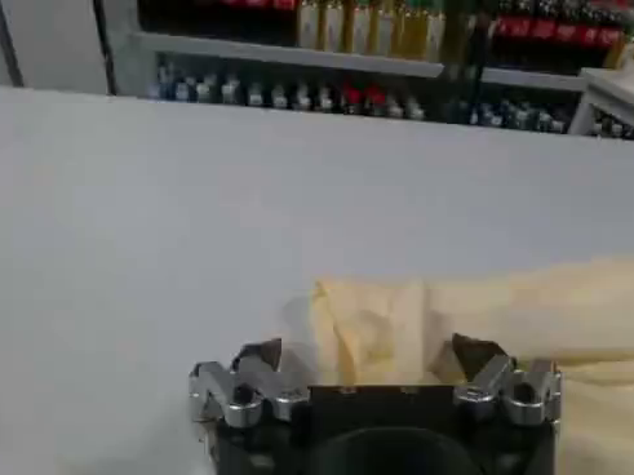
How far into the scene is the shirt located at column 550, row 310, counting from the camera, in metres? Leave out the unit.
0.280
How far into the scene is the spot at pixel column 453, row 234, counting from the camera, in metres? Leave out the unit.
0.354
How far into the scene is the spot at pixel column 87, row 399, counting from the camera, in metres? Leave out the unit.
0.205
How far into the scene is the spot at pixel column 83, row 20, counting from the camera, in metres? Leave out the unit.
1.750
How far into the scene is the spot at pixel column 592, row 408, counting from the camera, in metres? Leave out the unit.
0.217
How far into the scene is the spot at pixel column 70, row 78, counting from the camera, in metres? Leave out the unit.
1.864
